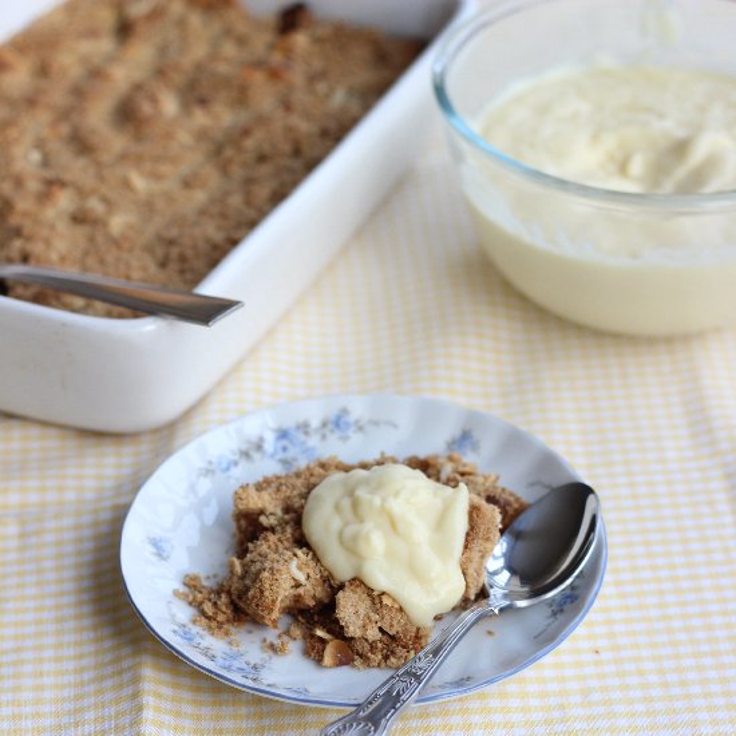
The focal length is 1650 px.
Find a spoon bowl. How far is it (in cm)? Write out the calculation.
Location: (543, 546)
Opposite edges: (497, 600), (593, 490)
Apparent span = √((593 − 497)² + (600 − 490)²) = 146 px
Physical span ≈ 4.8 cm
Depth = focal length × physical span ÷ apparent span = 1650 × 4.8 ÷ 146 = 54.2 cm
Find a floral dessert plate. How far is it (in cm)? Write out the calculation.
Location: (289, 443)
Opposite edges: (121, 543), (602, 535)
Apparent span = √((602 − 121)² + (543 − 535)²) = 481 px
Physical span ≈ 16.5 cm
Depth = focal length × physical span ÷ apparent span = 1650 × 16.5 ÷ 481 = 56.6 cm
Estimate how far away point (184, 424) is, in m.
0.633
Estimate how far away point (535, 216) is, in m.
0.647
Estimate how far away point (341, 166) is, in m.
0.679
